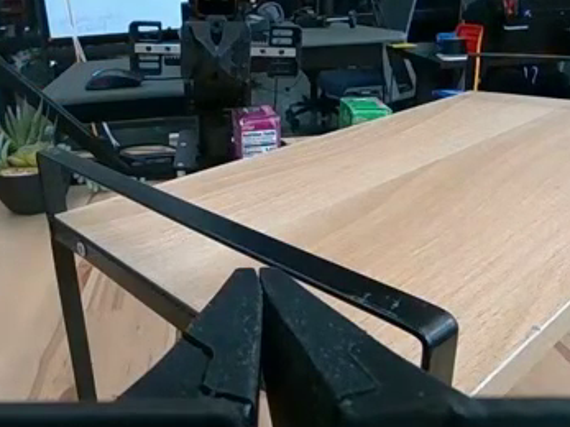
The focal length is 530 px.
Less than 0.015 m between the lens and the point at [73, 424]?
No.
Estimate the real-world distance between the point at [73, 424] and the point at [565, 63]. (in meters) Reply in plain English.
Close to 3.07 m.
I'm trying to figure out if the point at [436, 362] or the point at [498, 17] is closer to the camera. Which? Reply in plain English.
The closer one is the point at [436, 362].
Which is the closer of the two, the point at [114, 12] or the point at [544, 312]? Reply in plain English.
The point at [544, 312] is closest.
